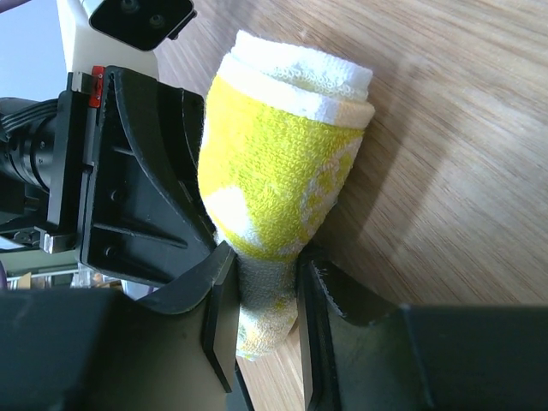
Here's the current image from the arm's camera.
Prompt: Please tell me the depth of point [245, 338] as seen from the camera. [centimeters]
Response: 14.5 cm.

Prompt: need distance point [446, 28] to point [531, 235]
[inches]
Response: 2.3 in.

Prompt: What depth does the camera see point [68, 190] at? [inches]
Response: 6.5 in.

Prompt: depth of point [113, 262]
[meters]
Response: 0.171 m.

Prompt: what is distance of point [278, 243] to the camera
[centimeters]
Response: 11.2 cm.

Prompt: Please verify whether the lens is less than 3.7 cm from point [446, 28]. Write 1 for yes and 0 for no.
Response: 0

